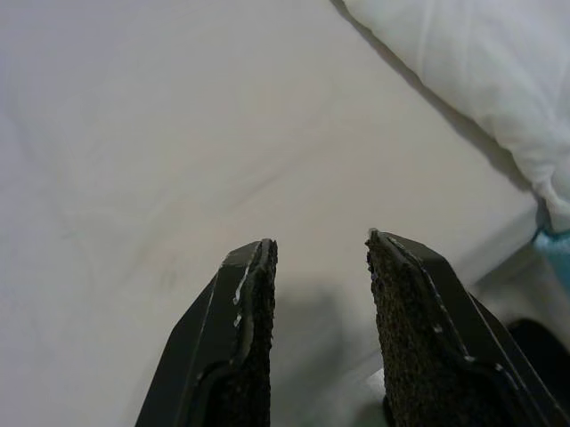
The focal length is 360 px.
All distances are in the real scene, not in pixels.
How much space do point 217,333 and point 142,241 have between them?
243 mm

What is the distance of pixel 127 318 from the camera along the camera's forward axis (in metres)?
0.267

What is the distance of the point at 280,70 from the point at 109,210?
0.189m

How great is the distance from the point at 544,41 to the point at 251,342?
0.244m

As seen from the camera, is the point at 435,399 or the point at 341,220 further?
the point at 341,220

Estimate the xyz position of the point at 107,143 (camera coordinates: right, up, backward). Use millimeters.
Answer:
(-164, 64, -324)

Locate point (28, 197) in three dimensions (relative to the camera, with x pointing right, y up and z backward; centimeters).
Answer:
(-23.4, 1.4, -32.1)

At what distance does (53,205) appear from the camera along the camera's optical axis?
1.025ft

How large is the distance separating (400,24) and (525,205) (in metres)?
0.158

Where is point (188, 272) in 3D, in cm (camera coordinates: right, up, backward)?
(-7.5, -4.5, -27.1)

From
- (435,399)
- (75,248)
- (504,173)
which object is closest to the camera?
(435,399)

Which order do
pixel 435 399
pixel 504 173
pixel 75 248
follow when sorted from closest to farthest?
pixel 435 399 < pixel 504 173 < pixel 75 248

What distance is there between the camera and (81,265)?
0.944 feet

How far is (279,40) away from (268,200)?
154 millimetres

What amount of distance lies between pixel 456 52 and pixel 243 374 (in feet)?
0.821

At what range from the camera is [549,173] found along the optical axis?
221mm

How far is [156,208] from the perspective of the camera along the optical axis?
292 mm

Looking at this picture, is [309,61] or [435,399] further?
[309,61]

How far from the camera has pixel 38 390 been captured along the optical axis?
26.1 cm

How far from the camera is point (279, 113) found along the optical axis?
300 millimetres

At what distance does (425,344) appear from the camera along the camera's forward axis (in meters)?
0.067

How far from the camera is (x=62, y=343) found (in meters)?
0.270
